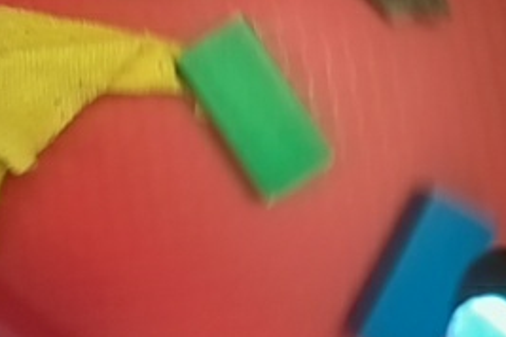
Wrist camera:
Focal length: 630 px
the green block @ column 260, row 118 physical width: 28 millimetres
distance from camera to the green block @ column 260, row 118: 210 millimetres
the green block @ column 260, row 118 overall length: 59 millimetres
